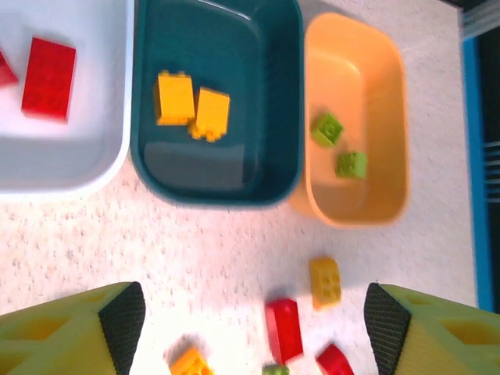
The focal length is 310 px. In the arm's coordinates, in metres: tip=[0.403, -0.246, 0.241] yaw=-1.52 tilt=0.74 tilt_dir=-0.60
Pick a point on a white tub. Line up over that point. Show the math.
White tub: pixel (78, 168)
Spot straight below the gripper: (140, 241)
Gap right in the picture ≈ -0.057 m
Gap up in the picture ≈ 0.067 m
Picture right, in the arm's axes = (cos(yaw), sin(yaw)) = (cos(-1.52), sin(-1.52)) = (0.051, -0.999)
Picture up, in the arm's axes = (-sin(yaw), cos(yaw)) = (0.999, 0.051)
Move = gap right × picture right + gap up × picture up = -0.057 × (0.051, -0.999) + 0.067 × (0.999, 0.051) = (0.064, 0.060) m
Goal = tip + move = (0.403, -0.246) + (0.064, 0.060) = (0.467, -0.186) m
Distance to move = √(0.064² + 0.060²) = 0.088 m
Already lined up (within 0.02 m)? 0.088 ≥ 0.02, so no
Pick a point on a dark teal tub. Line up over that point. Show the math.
Dark teal tub: pixel (234, 47)
Spot straight below the gripper: (140, 241)
Gap right in the picture ≈ 0.095 m
Gap up in the picture ≈ 0.221 m
Picture right, in the arm's axes = (cos(yaw), sin(yaw)) = (cos(-1.52), sin(-1.52)) = (0.051, -0.999)
Picture up, in the arm's axes = (-sin(yaw), cos(yaw)) = (0.999, 0.051)
Move = gap right × picture right + gap up × picture up = 0.095 × (0.051, -0.999) + 0.221 × (0.999, 0.051) = (0.226, -0.084) m
Goal = tip + move = (0.403, -0.246) + (0.226, -0.084) = (0.629, -0.330) m
Distance to move = √(0.226² + (-0.084)²) = 0.241 m
Already lined up (within 0.02 m)? 0.241 ≥ 0.02, so no
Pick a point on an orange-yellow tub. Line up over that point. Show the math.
Orange-yellow tub: pixel (355, 70)
Spot straight below the gripper: (140, 241)
Gap right in the picture ≈ 0.284 m
Gap up in the picture ≈ 0.234 m
Picture right, in the arm's axes = (cos(yaw), sin(yaw)) = (cos(-1.52), sin(-1.52)) = (0.051, -0.999)
Picture up, in the arm's axes = (-sin(yaw), cos(yaw)) = (0.999, 0.051)
Move = gap right × picture right + gap up × picture up = 0.284 × (0.051, -0.999) + 0.234 × (0.999, 0.051) = (0.248, -0.272) m
Goal = tip + move = (0.403, -0.246) + (0.248, -0.272) = (0.651, -0.518) m
Distance to move = √(0.248² + (-0.272)²) = 0.368 m
Already lined up (within 0.02 m)? 0.368 ≥ 0.02, so no
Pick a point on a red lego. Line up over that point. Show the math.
Red lego: pixel (48, 69)
Spot straight below the gripper: (140, 241)
Gap right in the picture ≈ -0.082 m
Gap up in the picture ≈ 0.146 m
Picture right, in the arm's axes = (cos(yaw), sin(yaw)) = (cos(-1.52), sin(-1.52)) = (0.051, -0.999)
Picture up, in the arm's axes = (-sin(yaw), cos(yaw)) = (0.999, 0.051)
Move = gap right × picture right + gap up × picture up = -0.082 × (0.051, -0.999) + 0.146 × (0.999, 0.051) = (0.142, 0.089) m
Goal = tip + move = (0.403, -0.246) + (0.142, 0.089) = (0.545, -0.157) m
Distance to move = √(0.142² + 0.089²) = 0.168 m
Already lined up (within 0.02 m)? 0.168 ≥ 0.02, so no
